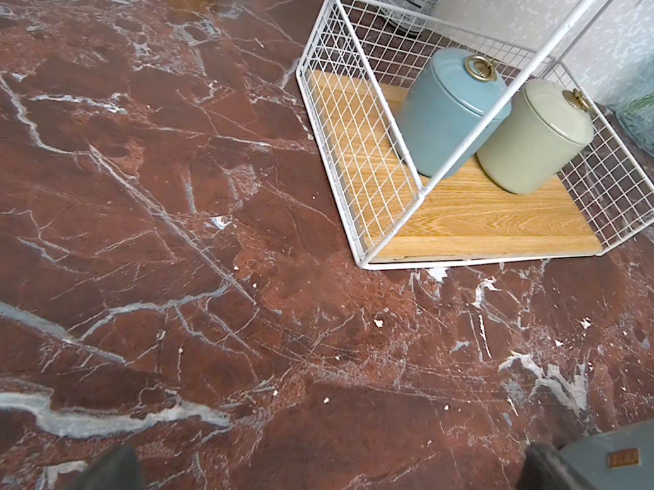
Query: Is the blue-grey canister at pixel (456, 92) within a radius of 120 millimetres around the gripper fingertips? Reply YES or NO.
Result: NO
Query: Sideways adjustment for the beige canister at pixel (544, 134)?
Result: right by 183 millimetres
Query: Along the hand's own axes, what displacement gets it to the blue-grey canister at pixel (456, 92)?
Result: right by 95 millimetres, up by 28 millimetres, forward by 264 millimetres
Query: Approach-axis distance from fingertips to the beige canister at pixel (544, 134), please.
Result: 292 millimetres
